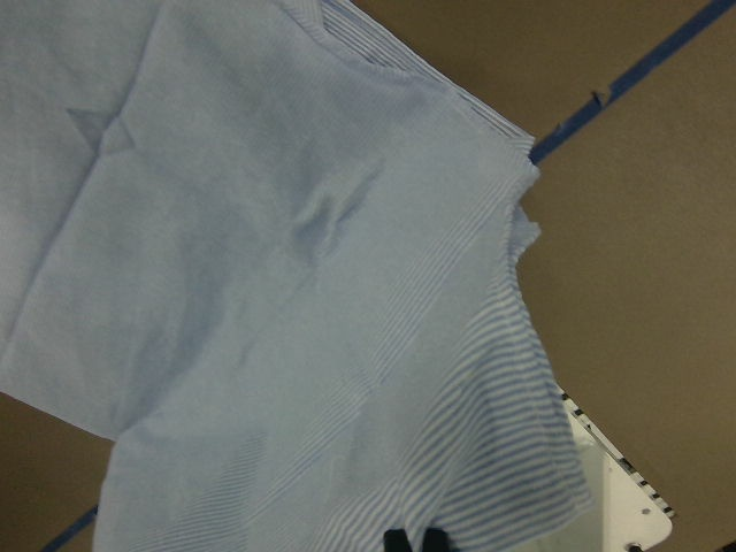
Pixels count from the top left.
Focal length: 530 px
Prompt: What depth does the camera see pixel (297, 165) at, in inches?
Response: 12.8in

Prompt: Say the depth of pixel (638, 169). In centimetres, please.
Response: 33.5cm

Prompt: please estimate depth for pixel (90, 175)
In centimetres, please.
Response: 33.1cm

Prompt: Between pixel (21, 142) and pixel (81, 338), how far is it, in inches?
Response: 5.5in

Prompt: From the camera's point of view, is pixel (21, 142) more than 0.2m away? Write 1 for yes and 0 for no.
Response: 1

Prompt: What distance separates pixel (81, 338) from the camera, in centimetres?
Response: 38.1cm

